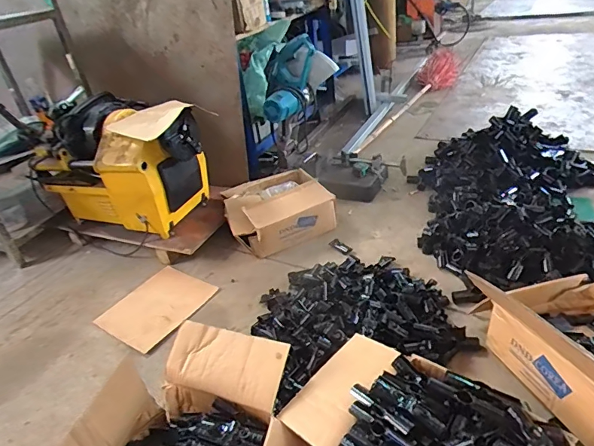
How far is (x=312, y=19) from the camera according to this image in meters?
2.630

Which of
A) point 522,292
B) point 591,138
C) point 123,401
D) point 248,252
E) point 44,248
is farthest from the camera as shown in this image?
point 591,138

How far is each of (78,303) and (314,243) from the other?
0.811 meters

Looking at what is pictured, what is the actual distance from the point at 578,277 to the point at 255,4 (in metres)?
1.511

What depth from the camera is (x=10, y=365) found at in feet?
3.987

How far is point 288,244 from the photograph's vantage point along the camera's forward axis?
4.829 ft

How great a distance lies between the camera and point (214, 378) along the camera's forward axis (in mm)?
872

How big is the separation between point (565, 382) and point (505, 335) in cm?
15.3

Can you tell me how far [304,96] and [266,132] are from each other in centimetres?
35.9

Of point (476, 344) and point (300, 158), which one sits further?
point (300, 158)

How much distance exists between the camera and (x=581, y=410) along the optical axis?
772 mm

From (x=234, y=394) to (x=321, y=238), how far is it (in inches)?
29.90

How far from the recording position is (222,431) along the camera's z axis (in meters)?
0.786

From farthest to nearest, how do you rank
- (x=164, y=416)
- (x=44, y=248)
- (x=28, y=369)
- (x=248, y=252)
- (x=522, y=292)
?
(x=44, y=248) > (x=248, y=252) > (x=28, y=369) > (x=522, y=292) > (x=164, y=416)

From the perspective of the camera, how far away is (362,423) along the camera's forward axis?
0.736 metres

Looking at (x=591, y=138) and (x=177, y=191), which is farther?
(x=591, y=138)

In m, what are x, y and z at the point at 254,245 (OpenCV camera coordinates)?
(-0.146, 0.076, 1.429)

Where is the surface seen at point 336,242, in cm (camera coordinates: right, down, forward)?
(13.7, 6.9, 144.1)

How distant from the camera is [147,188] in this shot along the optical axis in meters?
1.415

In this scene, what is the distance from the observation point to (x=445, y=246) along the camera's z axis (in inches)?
50.42

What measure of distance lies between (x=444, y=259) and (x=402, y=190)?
0.575m

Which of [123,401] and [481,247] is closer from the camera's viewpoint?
[123,401]

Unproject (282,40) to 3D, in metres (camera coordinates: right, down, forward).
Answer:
(-0.070, -0.895, 2.056)
